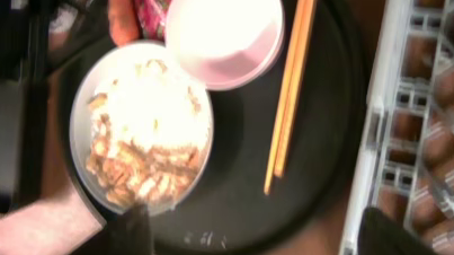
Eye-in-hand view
[request] Current distance from fingertips to the bowl near [225, 18] in m?
[reply] The bowl near [225, 18] is located 0.321 meters from the end effector's fingertips.
